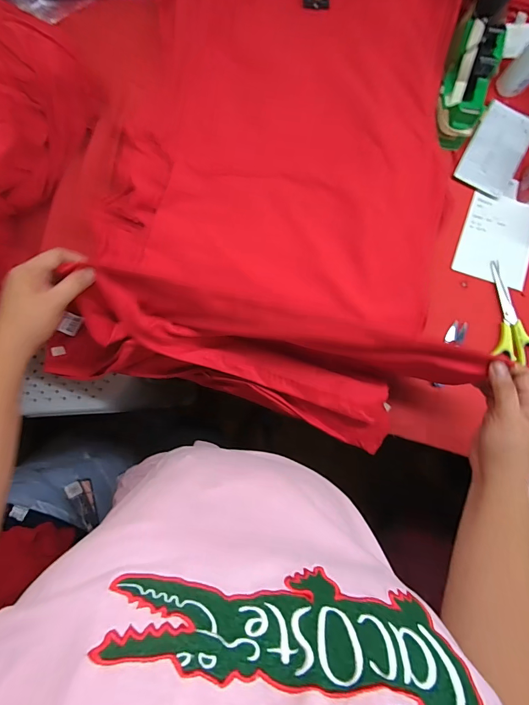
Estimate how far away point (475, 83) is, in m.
0.490
